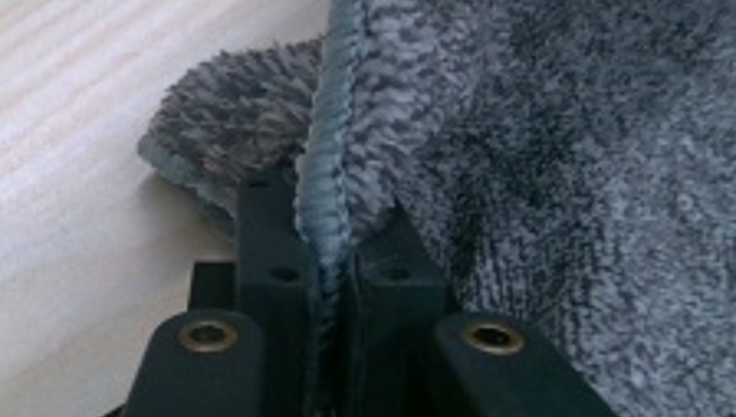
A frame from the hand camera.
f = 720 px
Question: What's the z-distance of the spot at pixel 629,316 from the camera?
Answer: 16.8 cm

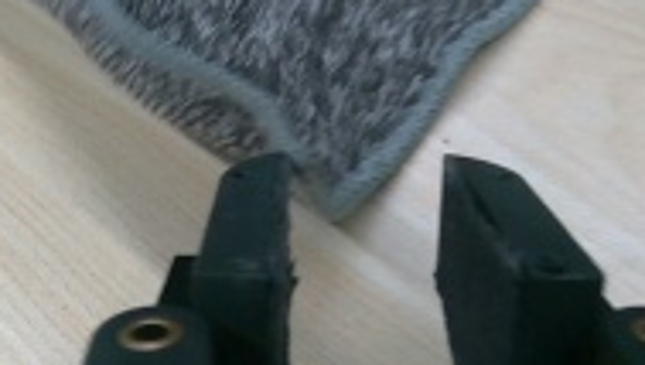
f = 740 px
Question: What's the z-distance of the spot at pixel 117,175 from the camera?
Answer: 15.9 cm

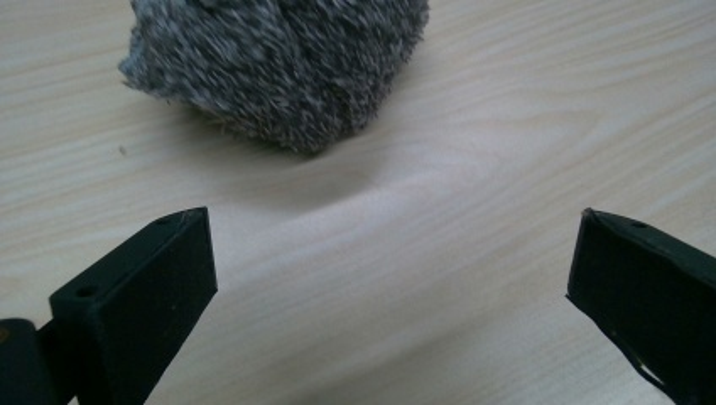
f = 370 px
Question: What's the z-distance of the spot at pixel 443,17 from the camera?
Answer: 20.6 cm

